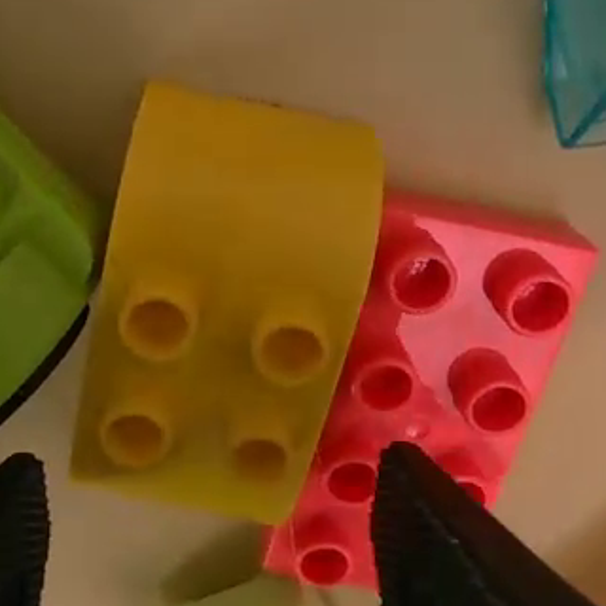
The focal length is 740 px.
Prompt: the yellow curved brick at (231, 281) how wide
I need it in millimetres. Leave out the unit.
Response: 32

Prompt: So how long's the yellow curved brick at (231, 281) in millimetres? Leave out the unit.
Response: 56

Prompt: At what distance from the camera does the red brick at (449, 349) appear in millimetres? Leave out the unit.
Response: 104

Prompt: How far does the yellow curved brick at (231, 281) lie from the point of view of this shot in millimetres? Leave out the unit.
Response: 93

